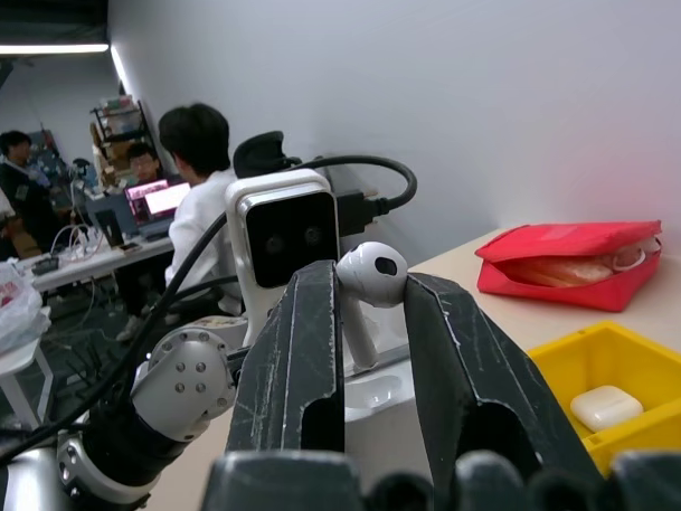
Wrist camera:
The distance from the surface at [644, 236] to the surface at [252, 369] is 69.5 centimetres.
Measured from the camera, the surface at [377, 303] sits behind the surface at [252, 369] by 3.3 centimetres.
Of the surface at [311, 302] and the surface at [662, 265], the one with the larger depth is the surface at [662, 265].
